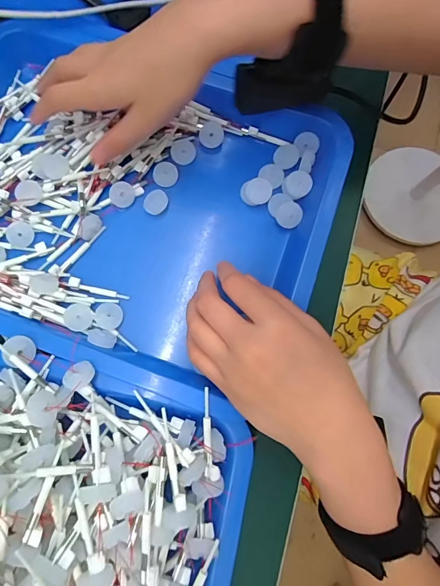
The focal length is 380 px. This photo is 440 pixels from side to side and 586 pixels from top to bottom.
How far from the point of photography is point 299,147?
0.336 metres

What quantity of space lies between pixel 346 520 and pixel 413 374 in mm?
206

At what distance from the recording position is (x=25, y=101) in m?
0.326

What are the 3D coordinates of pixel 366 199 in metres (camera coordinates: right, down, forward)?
(0.435, -0.292, 1.212)

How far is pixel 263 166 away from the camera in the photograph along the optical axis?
1.103ft

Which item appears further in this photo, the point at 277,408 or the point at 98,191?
the point at 98,191

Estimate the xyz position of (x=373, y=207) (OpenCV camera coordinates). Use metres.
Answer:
(0.463, -0.268, 1.225)

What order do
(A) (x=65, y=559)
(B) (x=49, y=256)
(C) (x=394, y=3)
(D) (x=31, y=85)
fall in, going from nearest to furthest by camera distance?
(A) (x=65, y=559) < (C) (x=394, y=3) < (B) (x=49, y=256) < (D) (x=31, y=85)

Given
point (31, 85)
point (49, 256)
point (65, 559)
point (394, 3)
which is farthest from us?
point (31, 85)

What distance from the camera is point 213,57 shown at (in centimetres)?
22.5

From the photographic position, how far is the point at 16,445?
0.241m

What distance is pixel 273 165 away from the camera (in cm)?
33.5

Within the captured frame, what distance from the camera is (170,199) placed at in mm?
321

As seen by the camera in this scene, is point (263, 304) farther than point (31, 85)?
No

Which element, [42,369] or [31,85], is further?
[31,85]

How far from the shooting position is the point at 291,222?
1.046ft

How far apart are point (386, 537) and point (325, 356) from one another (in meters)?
0.117

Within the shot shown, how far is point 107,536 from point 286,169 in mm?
298

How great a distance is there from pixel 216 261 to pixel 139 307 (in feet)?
0.239

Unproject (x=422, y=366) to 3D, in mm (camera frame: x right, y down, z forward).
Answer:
(199, 73, 406)

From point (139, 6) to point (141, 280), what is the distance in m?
0.243

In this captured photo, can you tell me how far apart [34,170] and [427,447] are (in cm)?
45.3

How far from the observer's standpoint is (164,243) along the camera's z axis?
316 millimetres
